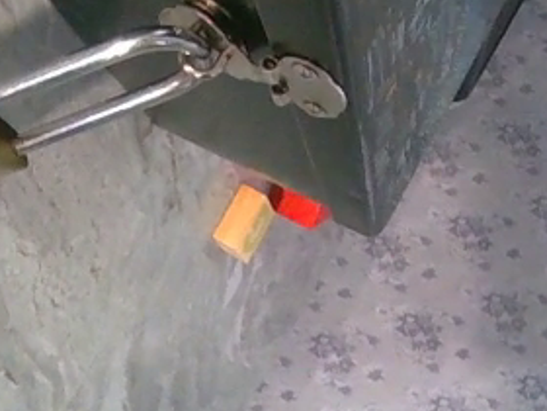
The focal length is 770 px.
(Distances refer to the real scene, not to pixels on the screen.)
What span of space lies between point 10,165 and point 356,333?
0.614 meters

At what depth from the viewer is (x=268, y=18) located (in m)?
0.126

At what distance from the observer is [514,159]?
801 mm

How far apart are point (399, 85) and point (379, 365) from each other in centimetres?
59.2

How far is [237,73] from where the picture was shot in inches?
5.93

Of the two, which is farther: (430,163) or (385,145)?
(430,163)

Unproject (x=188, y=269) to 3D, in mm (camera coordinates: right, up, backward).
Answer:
(-40, -30, -359)

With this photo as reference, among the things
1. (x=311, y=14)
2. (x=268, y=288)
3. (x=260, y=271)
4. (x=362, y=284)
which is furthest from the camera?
(x=362, y=284)

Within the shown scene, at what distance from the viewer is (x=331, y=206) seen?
0.767 ft

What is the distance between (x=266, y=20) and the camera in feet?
0.419

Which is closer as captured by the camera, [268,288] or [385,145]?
[385,145]

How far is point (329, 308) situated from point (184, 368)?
0.351 metres

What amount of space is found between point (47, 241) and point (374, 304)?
0.551 meters

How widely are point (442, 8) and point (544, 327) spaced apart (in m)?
0.620

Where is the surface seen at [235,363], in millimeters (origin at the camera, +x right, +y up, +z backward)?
(-27, -110, -528)

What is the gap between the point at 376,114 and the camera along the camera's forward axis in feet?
0.539

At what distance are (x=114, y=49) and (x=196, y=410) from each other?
1.258 ft

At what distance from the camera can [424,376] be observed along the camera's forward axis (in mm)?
722

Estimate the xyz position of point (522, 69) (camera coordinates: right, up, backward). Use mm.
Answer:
(268, 144, -839)

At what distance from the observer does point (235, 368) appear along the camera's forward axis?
53.7 cm

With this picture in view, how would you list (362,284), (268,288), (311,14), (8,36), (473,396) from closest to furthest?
(311,14)
(8,36)
(268,288)
(473,396)
(362,284)

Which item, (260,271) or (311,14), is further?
(260,271)

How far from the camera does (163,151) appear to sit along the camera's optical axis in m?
0.284
